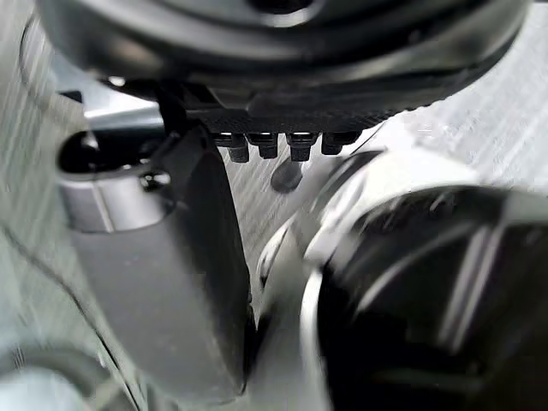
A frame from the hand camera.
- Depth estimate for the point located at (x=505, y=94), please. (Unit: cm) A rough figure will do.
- ~52 centimeters.
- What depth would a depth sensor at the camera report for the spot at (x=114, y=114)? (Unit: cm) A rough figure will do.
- ~5 centimeters.
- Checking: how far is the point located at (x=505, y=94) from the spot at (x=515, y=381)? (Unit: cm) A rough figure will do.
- ~62 centimeters.
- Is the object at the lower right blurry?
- Yes, it looks blurry.
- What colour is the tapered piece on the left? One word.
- Grey
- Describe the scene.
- A close-up view shows dark gripper parts above a pale grey, streaky surface. A dark grey tapered piece is on the left, and a blurry black and white rounded object fills the lower right. Thin dark lines like cables run along the left side.
